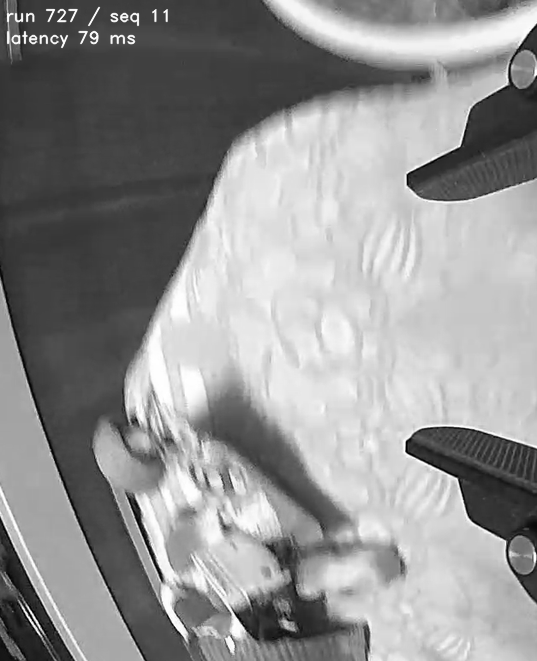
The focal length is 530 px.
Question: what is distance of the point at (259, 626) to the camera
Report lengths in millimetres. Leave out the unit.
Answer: 253

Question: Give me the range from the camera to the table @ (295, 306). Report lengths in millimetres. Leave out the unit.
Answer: 233

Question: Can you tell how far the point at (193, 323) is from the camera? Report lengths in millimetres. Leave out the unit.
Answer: 288

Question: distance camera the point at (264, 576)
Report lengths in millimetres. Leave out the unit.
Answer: 253

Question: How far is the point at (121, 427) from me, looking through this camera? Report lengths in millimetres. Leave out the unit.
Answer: 357

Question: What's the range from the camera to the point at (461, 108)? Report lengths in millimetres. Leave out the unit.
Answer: 160

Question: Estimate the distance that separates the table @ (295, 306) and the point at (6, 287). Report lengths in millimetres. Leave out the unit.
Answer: 256

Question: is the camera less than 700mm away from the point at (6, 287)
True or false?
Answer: True.

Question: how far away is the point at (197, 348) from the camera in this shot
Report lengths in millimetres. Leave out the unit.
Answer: 292

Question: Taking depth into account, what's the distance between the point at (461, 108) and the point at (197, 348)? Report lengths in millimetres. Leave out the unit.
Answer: 189

